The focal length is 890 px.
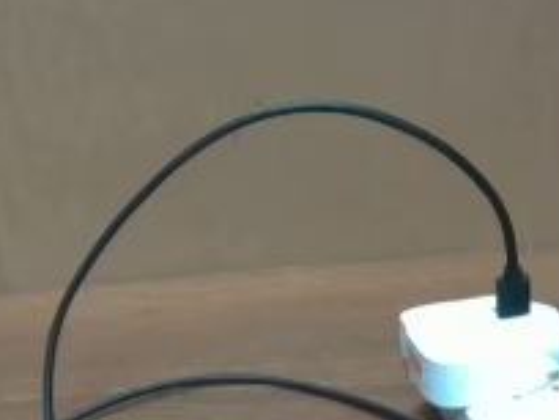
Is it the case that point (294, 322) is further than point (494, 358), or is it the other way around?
point (294, 322)

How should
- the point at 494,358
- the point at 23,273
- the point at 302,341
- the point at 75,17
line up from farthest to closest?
the point at 23,273
the point at 75,17
the point at 302,341
the point at 494,358

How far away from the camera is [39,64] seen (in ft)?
1.923

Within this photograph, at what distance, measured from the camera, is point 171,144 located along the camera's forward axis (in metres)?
0.607

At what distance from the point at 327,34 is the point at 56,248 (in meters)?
0.237

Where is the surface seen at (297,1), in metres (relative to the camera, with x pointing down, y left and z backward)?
(-0.130, -0.009, -0.583)

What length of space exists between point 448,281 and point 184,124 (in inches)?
7.92

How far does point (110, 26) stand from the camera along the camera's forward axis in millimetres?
581

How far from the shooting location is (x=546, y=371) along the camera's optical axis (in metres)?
0.416

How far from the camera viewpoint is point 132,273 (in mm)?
635

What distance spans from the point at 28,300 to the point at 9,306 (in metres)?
0.015

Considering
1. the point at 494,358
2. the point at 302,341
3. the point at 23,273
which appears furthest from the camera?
the point at 23,273

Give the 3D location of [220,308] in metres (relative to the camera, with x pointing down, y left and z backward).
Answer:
(0.065, 0.039, -0.579)

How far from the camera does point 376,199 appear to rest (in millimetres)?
628

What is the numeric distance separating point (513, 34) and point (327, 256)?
186 mm

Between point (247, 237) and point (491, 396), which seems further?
point (247, 237)

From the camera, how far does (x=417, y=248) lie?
0.640 metres

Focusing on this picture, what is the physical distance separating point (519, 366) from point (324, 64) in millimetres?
261

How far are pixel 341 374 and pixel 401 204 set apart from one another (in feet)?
0.569

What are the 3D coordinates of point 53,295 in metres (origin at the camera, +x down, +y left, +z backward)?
(0.060, 0.161, -0.618)

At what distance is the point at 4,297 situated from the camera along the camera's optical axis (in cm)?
61.9

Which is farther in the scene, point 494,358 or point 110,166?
point 110,166

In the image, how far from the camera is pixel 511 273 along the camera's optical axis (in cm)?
43.0
